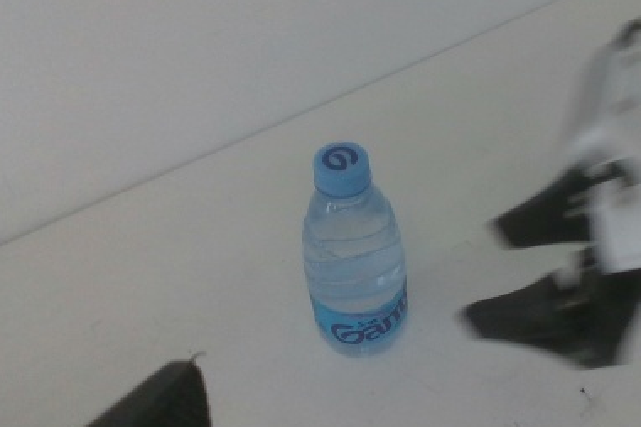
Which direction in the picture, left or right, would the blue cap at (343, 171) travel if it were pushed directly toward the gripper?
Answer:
right
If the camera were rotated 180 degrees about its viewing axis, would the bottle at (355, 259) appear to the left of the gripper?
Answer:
no
